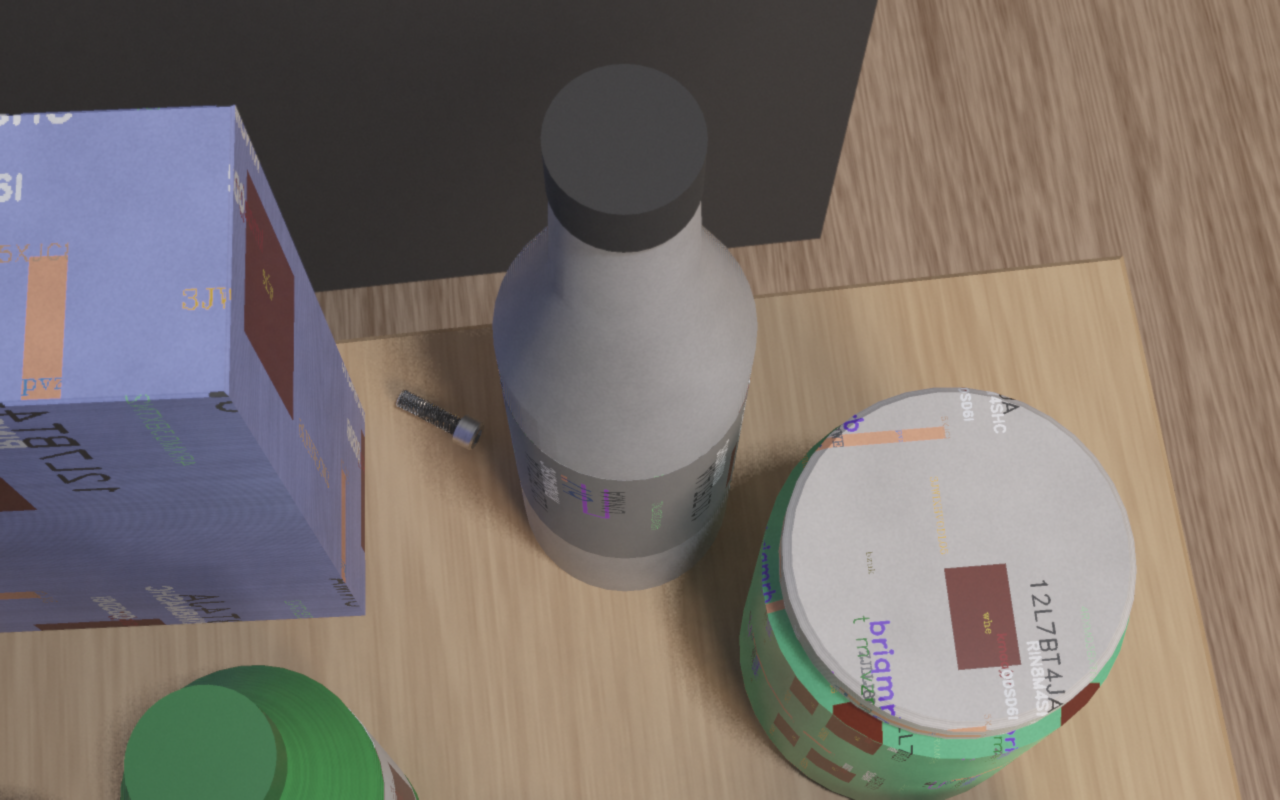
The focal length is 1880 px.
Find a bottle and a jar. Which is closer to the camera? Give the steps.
Bottle: pixel (625, 338), depth ≈ 38.5 cm
Jar: pixel (934, 594), depth ≈ 42.4 cm
Depths: 38.5 < 42.4
Closer: bottle
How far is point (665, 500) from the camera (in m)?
0.459
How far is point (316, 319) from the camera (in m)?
0.473
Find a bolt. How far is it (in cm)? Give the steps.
Pixel: (443, 419)
Endpoints: (398, 397), (479, 437)
Size in the image = √((479 − 398)² + (437 − 397)²) = 90 px
Actual size ≈ 2.8 cm
Distance = focal length × actual size ÷ size in the image = 1880 × 2.8 ÷ 90 = 58.5 cm
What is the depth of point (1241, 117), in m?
1.308
